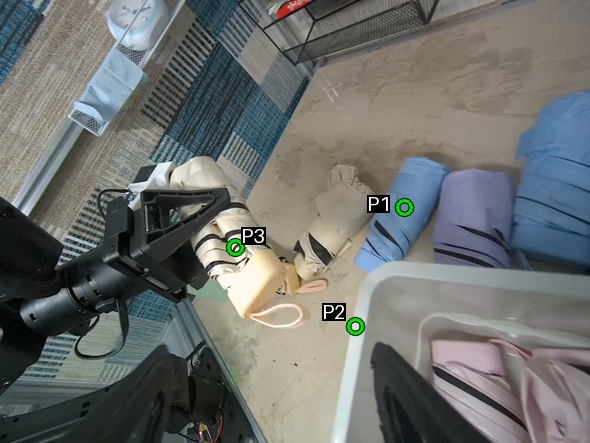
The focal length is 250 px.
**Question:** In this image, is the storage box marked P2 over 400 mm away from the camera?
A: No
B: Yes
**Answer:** A: No

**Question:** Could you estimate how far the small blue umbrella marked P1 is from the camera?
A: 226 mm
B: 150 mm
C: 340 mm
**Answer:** C: 340 mm

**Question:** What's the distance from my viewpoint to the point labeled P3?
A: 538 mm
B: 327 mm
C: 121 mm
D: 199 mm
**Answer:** D: 199 mm

